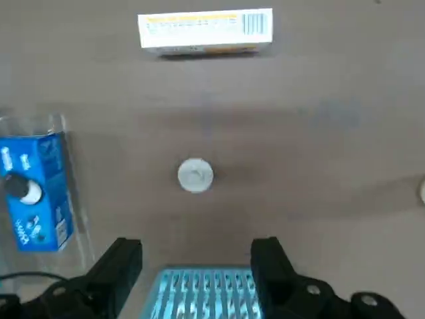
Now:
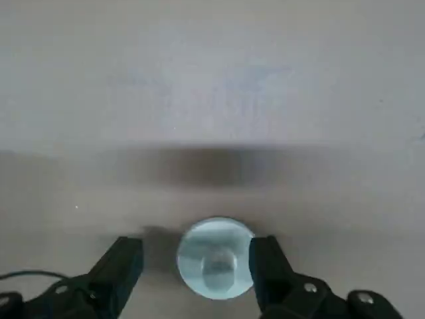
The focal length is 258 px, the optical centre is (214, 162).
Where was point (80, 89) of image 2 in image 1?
[133, 104]
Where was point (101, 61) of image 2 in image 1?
[141, 92]
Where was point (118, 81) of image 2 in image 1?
[149, 101]
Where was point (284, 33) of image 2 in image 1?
[220, 79]
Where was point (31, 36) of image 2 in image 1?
[110, 82]
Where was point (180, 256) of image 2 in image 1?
[179, 175]
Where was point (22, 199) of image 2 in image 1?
[109, 153]
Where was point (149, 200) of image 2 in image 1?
[165, 151]
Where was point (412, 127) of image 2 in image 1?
[276, 118]
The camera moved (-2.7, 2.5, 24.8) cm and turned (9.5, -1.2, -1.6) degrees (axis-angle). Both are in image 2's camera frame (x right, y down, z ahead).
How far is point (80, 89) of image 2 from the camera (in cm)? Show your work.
In image 1: (133, 104)
Lens distortion: small
Without the rotation = (133, 104) rotated by (-9.5, 1.2, 1.6) degrees = (142, 146)
Shift in x = 142 - 80 = 62 px
Pixels from centre = 142 - 214 = -72 px
Depth = (focal length * move right - pixels from centre * move ahead) / shift = (258 * (-2.7) - (-72) * 24.8) / 62 = (-696.6 - (-1785.6)) / 62 = 1089 / 62 = 17.6 cm
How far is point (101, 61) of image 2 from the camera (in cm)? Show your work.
In image 1: (141, 92)
Lens distortion: small
Without the rotation = (141, 92) rotated by (-9.5, 1.2, 1.6) degrees = (150, 135)
Shift in y = 135 - 61 = 74 px
Pixels from centre = 135 - 162 = -27 px
Depth = (focal length * move down - pixels from centre * move ahead) / shift = (258 * 2.5 - (-27) * 24.8) / 74 = (645 - (-669.6)) / 74 = 1314.6 / 74 = 17.8 cm
